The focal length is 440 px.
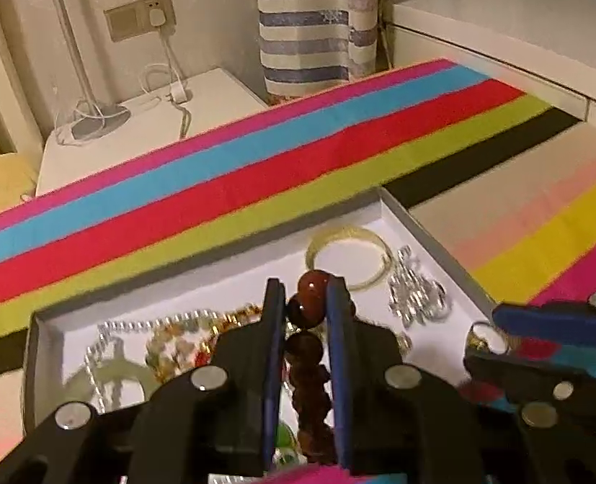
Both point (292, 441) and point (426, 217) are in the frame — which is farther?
point (426, 217)

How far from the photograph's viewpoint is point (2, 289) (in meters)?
0.36

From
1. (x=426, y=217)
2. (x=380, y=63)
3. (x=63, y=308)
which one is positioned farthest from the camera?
(x=380, y=63)

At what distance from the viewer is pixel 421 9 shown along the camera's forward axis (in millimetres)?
615

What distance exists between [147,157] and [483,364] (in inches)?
17.84

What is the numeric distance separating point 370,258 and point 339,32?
0.67 meters

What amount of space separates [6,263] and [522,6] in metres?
0.82

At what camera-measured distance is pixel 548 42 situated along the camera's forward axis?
451 millimetres

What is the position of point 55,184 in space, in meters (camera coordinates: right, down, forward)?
(-0.497, -0.105, 0.810)

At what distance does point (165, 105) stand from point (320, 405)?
1004 mm

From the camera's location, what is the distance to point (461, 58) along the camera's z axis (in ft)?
1.92

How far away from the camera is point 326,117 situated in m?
0.52

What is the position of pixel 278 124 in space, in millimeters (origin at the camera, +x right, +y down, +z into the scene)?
(-24, -140, 518)

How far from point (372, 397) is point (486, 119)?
1.525ft

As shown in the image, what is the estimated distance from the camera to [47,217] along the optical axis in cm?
44.8

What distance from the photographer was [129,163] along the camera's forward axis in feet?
1.66

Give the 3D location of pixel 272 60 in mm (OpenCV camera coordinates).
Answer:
(-58, -389, 902)

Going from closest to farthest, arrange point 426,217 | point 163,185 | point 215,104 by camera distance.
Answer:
point 426,217, point 163,185, point 215,104

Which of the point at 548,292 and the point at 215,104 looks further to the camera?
the point at 215,104

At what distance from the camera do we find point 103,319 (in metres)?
0.32

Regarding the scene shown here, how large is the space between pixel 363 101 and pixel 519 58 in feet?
0.71

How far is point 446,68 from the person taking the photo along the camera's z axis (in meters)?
0.59

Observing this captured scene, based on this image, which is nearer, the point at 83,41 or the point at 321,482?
the point at 321,482
